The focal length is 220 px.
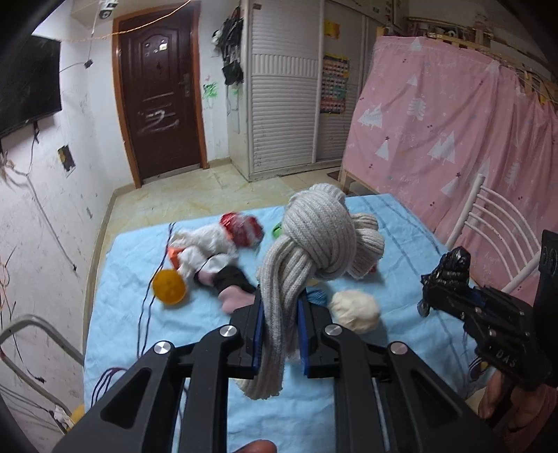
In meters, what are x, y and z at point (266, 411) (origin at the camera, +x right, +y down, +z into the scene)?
(-0.013, 0.159, 0.147)

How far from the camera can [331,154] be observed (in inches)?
92.25

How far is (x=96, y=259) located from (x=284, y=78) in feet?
7.034

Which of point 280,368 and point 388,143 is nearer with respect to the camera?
point 280,368

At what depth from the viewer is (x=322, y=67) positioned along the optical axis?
5.086ft

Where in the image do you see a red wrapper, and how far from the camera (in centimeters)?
(241,227), 29.8 centimeters

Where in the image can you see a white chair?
(495, 223)

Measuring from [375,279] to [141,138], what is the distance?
2.457 meters

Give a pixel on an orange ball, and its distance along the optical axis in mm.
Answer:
(169, 288), 217 mm

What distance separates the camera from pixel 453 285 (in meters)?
0.129

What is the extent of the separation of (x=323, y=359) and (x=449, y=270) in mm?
146

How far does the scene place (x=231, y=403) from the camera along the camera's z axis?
15.1cm

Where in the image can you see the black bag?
(450,268)

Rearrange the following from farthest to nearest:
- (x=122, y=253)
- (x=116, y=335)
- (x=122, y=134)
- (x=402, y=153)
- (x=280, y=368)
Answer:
(x=122, y=134) > (x=402, y=153) > (x=122, y=253) > (x=116, y=335) > (x=280, y=368)

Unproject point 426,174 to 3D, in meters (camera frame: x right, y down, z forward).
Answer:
(0.962, -0.417, 1.126)

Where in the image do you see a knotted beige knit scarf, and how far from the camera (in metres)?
(314, 240), 0.108 metres

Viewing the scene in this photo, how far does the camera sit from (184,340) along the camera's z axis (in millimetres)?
196

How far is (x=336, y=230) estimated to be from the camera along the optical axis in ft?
0.357

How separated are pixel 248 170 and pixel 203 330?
75.92 inches

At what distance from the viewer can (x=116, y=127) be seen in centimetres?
149.1

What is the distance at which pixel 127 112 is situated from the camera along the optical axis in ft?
4.895

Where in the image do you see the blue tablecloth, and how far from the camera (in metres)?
[133,265], 0.266 metres

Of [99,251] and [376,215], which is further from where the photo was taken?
[99,251]
